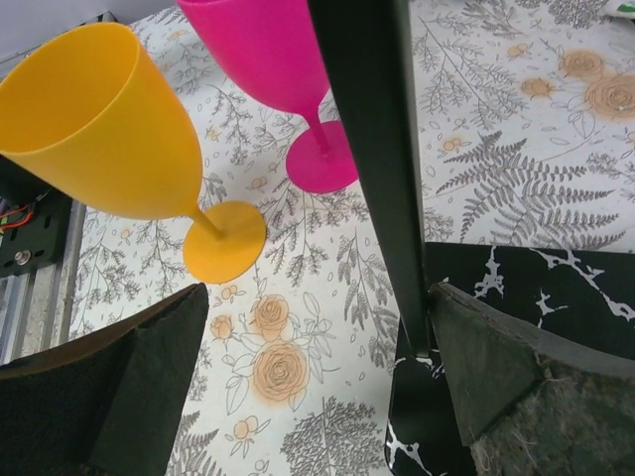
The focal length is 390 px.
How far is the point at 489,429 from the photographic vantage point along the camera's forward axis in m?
0.098

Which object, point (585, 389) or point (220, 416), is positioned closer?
point (585, 389)

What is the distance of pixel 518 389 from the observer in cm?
8.3

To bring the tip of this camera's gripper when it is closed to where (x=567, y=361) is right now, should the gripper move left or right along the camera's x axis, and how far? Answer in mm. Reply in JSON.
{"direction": "right", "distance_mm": 47}

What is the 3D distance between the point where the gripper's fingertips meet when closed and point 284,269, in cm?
14.6

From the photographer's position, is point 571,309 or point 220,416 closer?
point 571,309

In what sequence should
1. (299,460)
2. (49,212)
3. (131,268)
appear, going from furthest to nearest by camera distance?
(49,212)
(131,268)
(299,460)

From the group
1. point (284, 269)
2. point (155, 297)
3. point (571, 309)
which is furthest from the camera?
point (155, 297)

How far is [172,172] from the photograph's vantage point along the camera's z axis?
0.204 m

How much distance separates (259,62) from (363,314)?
0.544ft

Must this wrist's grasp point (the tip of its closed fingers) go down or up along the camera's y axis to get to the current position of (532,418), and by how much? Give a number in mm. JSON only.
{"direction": "down", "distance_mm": 17}

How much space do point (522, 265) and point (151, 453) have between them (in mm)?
212

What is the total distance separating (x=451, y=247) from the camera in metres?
0.246

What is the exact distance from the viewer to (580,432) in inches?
2.51

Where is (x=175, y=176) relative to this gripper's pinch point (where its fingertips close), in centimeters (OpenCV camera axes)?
(-7.7, -5.4, 5.8)

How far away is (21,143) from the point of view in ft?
0.620

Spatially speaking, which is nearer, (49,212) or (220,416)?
(220,416)

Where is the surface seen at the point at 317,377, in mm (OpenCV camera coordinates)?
(-3, 87, 251)

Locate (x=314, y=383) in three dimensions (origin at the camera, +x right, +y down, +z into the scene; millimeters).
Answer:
(-5, 91, 250)

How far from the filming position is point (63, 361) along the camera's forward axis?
0.246 feet

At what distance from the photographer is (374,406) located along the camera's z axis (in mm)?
234

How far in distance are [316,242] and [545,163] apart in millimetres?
174

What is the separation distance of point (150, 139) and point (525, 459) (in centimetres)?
18.6

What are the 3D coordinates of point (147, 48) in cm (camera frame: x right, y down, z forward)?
(-22.0, -24.6, 48.6)

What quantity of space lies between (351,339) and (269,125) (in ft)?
0.710

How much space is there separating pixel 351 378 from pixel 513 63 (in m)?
0.282

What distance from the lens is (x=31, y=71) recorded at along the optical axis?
19.7 centimetres
